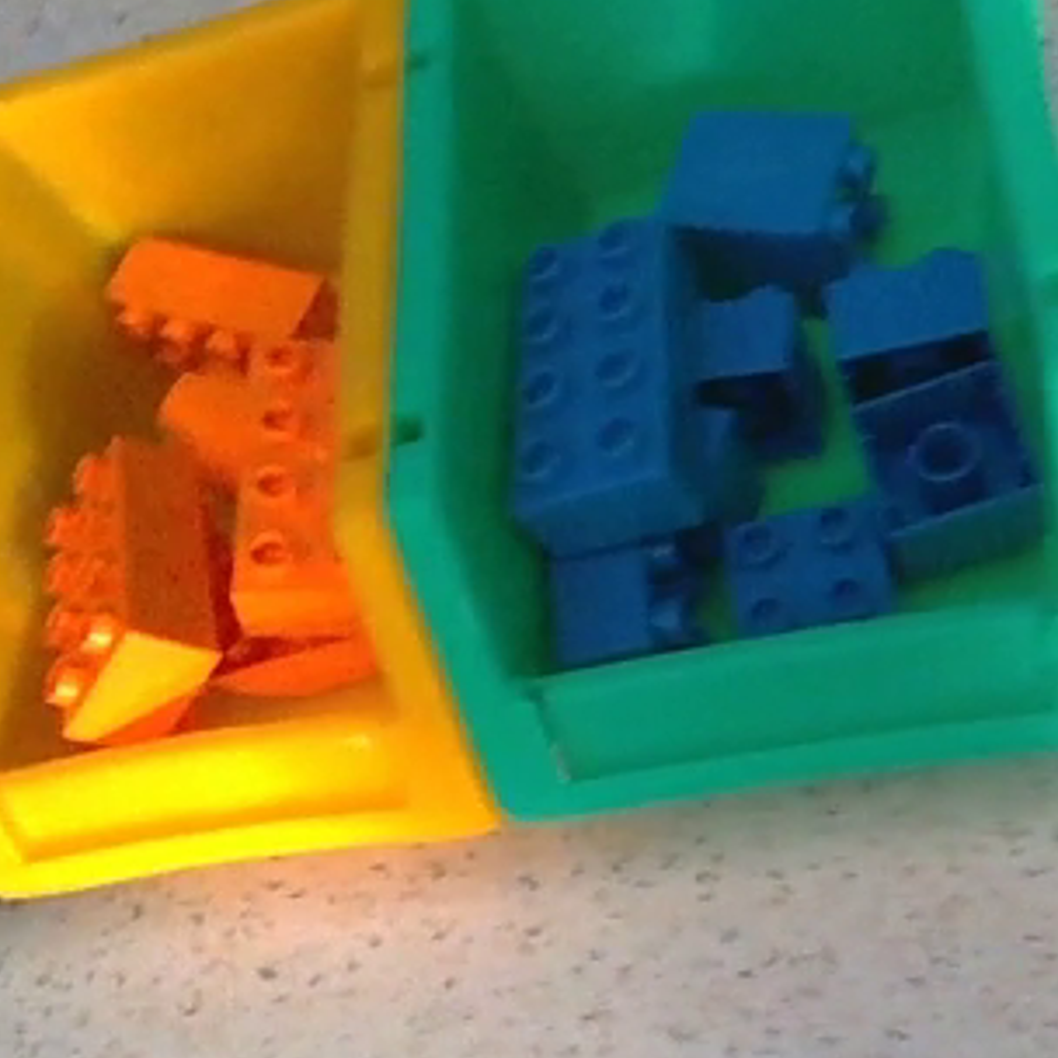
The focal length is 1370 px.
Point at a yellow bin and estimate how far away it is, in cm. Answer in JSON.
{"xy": [241, 133], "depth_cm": 31.2}
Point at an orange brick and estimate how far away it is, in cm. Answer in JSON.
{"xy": [133, 638], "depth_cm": 26.2}
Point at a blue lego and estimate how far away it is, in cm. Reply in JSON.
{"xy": [805, 569], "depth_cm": 26.6}
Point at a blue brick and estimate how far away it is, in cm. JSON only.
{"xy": [944, 447], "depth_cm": 26.7}
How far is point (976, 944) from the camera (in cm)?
25.4
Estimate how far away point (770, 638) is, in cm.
23.7
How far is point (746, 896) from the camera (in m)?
0.271
